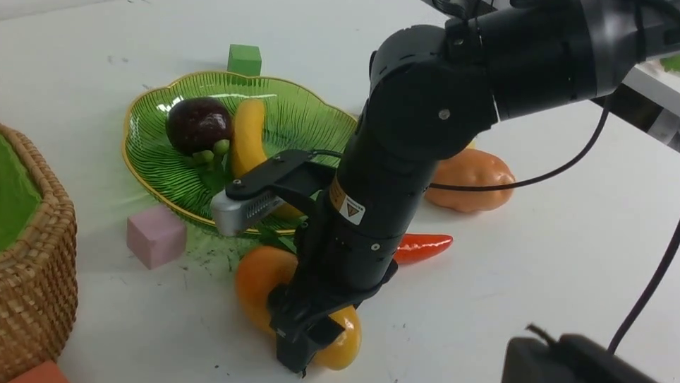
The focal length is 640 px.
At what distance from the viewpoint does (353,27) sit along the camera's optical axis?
920 mm

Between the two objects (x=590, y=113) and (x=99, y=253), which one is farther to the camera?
(x=590, y=113)

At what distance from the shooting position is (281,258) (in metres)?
0.478

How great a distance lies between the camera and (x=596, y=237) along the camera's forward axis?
0.676 m

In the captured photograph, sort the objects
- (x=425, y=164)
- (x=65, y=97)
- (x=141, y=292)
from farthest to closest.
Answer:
(x=65, y=97) > (x=141, y=292) > (x=425, y=164)

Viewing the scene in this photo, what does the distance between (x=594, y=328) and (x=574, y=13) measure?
35.0cm

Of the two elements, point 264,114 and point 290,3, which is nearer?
point 264,114

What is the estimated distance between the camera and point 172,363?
45.7cm

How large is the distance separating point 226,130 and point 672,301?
454 millimetres

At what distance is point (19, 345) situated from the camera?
1.217 feet

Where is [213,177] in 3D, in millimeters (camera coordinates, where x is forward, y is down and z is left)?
(593, -13, 119)

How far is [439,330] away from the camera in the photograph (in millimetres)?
534

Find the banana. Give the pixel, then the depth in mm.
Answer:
(247,136), 602 mm

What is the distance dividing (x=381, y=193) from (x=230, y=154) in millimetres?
260

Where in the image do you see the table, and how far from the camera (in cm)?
[164,336], 47.1 cm

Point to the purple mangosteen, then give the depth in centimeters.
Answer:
[197,126], 58.0 centimeters

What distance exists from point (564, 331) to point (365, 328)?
0.180 meters

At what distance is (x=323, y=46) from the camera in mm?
861

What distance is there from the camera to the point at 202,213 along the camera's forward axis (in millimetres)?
560

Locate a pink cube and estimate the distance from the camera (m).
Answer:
(155,235), 0.493 m

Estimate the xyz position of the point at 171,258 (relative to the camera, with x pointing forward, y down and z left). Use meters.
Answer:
(0.518, 0.056, 0.139)

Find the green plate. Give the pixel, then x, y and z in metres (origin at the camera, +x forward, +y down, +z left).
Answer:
(295, 111), at (0.682, -0.085, 0.047)
